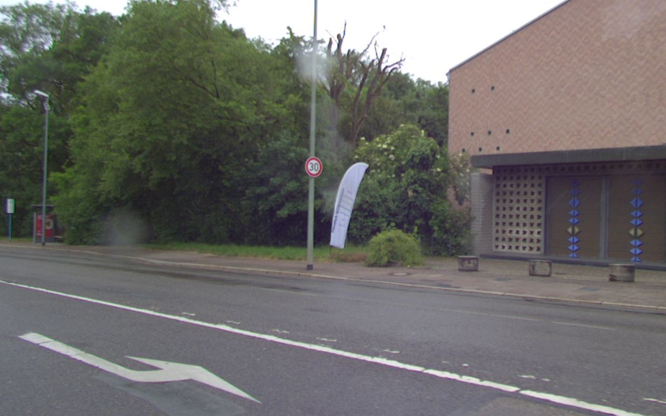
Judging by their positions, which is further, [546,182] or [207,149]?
[207,149]

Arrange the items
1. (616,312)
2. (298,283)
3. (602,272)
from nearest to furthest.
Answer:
(616,312)
(298,283)
(602,272)

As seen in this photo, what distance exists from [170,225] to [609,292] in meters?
27.7

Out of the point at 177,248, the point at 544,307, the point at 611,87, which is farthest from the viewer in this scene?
the point at 177,248

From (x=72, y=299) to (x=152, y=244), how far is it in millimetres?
27413

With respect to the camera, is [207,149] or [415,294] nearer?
[415,294]

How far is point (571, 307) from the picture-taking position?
10.2m

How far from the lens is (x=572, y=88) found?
23.9m

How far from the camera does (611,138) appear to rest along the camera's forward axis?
22.7 metres

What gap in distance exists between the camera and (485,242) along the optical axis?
72.3 feet

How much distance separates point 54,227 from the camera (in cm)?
4763

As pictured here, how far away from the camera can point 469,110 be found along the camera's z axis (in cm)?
2752

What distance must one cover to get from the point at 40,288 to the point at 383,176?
558 inches

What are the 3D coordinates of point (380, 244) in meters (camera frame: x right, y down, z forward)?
(1.59, 1.18, 18.67)

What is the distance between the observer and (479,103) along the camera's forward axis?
2712 cm

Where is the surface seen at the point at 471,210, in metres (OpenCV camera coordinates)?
(6.36, 0.13, 25.34)

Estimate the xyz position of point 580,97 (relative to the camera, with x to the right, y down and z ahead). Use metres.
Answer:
(10.73, -4.66, 23.62)

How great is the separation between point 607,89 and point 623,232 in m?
6.93

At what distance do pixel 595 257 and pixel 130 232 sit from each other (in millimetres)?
28540

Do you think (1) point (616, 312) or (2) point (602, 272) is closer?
(1) point (616, 312)

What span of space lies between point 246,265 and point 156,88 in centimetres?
959

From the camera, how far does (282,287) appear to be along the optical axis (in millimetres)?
13660

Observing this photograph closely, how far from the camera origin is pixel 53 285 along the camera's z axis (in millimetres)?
14059
